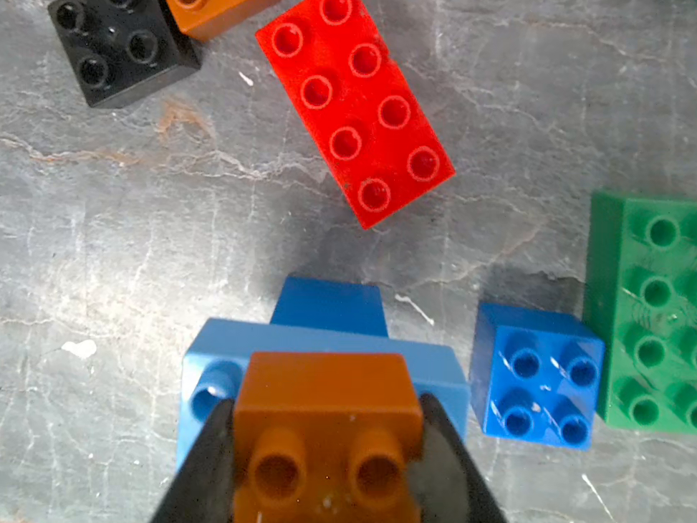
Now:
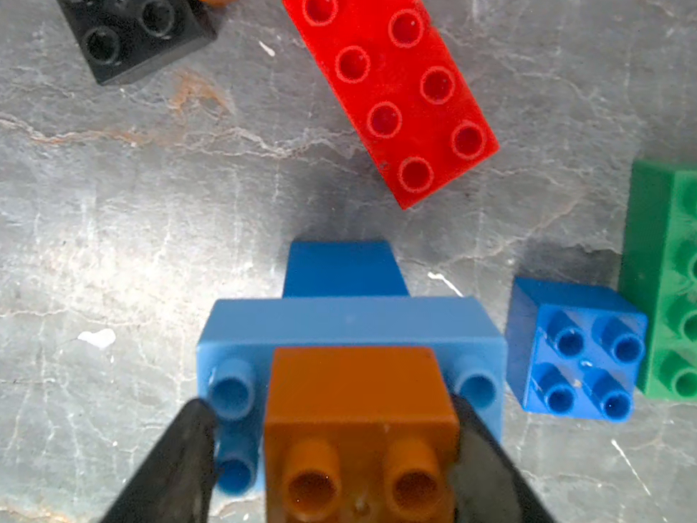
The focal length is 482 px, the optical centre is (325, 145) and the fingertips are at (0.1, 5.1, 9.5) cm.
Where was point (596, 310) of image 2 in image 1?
[554, 334]
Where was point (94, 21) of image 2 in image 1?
[86, 50]
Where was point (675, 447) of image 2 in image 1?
[648, 485]
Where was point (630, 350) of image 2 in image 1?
[587, 374]
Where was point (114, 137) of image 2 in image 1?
[104, 157]
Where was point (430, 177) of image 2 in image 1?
[388, 198]
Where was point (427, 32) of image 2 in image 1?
[384, 64]
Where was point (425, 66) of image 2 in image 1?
[383, 94]
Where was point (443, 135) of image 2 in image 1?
[400, 158]
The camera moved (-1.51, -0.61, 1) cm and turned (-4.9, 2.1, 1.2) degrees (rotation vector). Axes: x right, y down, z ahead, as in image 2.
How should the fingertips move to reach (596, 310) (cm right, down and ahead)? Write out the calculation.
Same point in image 1: (554, 334)
Lens distortion: small
Corrected for the turn = (554, 334) rotated by (4.9, -2.1, -1.2) degrees = (530, 281)
Shift in x = 530 - 596 = -66 px
Pixels from centre = 530 - 325 = 205 px
Depth = (focal length * move right - pixels from centre * move ahead) / shift = (482 * (-1.51) - 205 * 1) / (-66) = (-727.82 - 205) / (-66) = -932.82 / (-66) = 14.1 cm
Right of the camera ~ 8.0 cm
Down from the camera ~ 4.5 cm
Offset = (right, down, depth) - fingertips = (8.0, 4.5, 14.1) - (0.1, 5.1, 9.5) = (7.9, -0.6, 4.6) cm
If I closed now, would that point be between the fingertips? no
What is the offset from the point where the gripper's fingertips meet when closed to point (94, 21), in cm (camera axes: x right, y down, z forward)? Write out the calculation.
Same point in image 1: (86, 50)
Lens distortion: small
Corrected for the turn = (86, 50) rotated by (4.9, -2.1, -1.2) degrees = (56, 9)
Shift in x = 56 - 94 = -38 px
Pixels from centre = 56 - 325 = -269 px
Depth = (focal length * move right - pixels from centre * move ahead) / shift = (482 * (-1.51) - (-269) * 1) / (-38) = (-727.82 - (-269)) / (-38) = -458.82 / (-38) = 12.1 cm
Right of the camera ~ -5.8 cm
Down from the camera ~ -2.9 cm
Offset = (right, down, depth) - fingertips = (-5.8, -2.9, 12.1) - (0.1, 5.1, 9.5) = (-5.9, -8.0, 2.6) cm
If I closed now, would that point be between the fingertips? no
